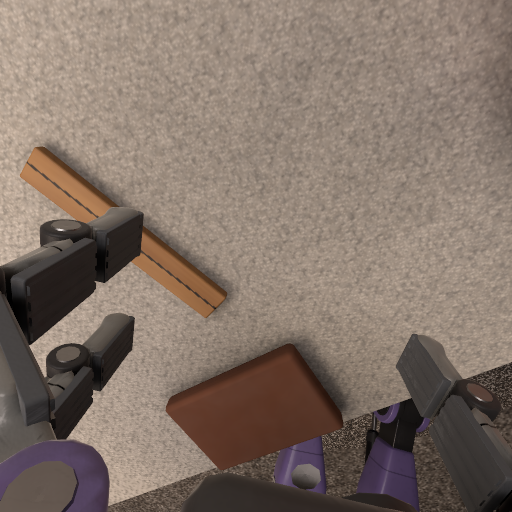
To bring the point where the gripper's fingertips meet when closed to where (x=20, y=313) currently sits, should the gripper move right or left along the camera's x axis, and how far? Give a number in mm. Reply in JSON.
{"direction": "left", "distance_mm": 65}

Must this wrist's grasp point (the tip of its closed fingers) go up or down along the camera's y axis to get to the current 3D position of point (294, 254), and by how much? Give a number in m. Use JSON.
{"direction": "up", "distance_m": 0.031}

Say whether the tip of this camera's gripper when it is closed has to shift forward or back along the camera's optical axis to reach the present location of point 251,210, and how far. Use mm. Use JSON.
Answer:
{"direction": "forward", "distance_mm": 119}

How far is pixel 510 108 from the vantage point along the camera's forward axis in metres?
0.226

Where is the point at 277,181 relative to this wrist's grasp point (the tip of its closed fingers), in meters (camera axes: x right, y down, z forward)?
(0.010, -0.090, 0.108)

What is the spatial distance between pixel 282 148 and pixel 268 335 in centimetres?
17.7

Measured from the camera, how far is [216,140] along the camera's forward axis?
25.1cm

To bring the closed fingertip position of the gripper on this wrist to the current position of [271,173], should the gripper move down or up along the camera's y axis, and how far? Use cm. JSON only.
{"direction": "up", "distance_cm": 9.6}

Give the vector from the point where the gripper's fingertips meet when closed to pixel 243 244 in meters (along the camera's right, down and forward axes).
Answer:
(-0.018, -0.039, 0.132)

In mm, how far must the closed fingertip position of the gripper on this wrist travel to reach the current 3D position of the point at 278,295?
149

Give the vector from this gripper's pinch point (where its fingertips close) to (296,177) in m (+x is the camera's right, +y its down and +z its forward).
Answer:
(0.025, -0.092, 0.106)

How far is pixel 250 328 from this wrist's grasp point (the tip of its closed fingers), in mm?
171

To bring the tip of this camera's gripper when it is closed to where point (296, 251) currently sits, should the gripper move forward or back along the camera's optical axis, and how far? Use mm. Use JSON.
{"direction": "forward", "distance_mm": 130}

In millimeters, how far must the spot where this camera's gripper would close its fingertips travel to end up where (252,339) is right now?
179

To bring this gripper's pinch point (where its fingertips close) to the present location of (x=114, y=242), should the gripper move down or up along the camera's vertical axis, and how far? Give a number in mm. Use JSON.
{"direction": "up", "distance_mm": 34}

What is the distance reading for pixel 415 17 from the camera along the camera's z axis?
0.692 ft

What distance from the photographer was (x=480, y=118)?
230 millimetres

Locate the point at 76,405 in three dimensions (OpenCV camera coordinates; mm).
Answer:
(-65, 54, 116)

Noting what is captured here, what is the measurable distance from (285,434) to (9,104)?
1.288ft

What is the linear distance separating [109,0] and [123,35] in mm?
22
